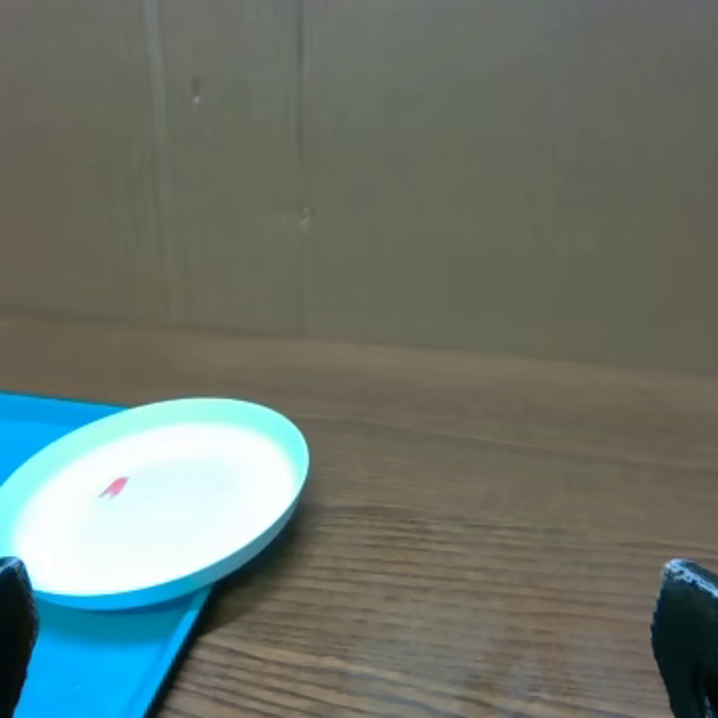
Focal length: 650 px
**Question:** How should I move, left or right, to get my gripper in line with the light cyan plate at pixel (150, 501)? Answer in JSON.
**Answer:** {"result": "left"}

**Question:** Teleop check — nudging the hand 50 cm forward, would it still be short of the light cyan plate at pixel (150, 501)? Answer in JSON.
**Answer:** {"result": false}

